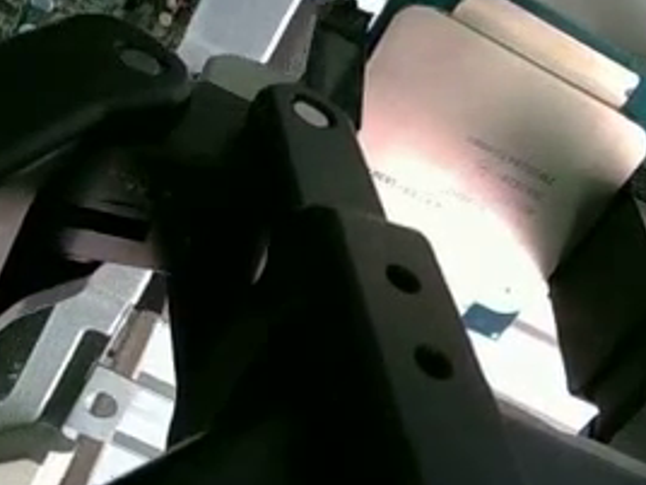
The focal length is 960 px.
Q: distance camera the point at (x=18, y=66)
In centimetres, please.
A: About 10.1 cm.
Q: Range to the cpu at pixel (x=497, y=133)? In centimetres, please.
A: About 14.0 cm.
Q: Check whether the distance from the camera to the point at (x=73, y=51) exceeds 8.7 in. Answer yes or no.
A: No.
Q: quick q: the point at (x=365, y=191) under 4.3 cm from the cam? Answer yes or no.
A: No.
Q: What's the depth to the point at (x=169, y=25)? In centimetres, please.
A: About 33.9 cm.
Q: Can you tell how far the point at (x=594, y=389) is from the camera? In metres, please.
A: About 0.131 m.
